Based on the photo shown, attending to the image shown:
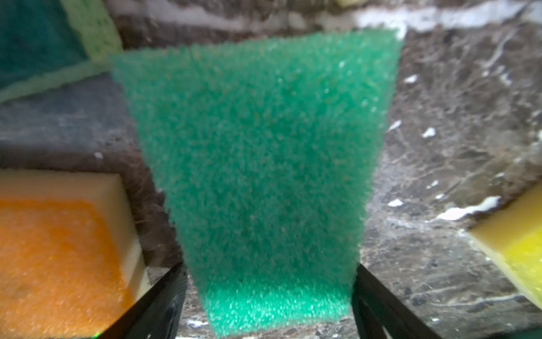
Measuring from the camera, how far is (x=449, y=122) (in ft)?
0.255

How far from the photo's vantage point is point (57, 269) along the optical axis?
0.227 ft

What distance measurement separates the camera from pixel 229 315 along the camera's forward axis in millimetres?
85

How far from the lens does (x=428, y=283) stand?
12.5 cm

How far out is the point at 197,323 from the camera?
12.5cm

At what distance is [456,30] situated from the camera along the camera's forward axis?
64 millimetres

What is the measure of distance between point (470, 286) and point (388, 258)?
76mm

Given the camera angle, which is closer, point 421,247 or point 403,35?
point 403,35

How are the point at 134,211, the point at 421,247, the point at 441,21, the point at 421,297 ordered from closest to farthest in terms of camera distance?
the point at 441,21 < the point at 134,211 < the point at 421,247 < the point at 421,297

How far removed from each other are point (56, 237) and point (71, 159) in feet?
0.086

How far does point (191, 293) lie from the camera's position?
0.111m

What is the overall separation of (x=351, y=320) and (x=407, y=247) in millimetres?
71

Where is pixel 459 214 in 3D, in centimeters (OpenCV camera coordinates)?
(10.2, 2.5, 10.0)

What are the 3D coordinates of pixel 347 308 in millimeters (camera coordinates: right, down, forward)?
(39, 64, 91)

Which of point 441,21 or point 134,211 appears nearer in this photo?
point 441,21

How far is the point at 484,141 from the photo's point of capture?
0.271 ft

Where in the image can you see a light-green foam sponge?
[257,152]
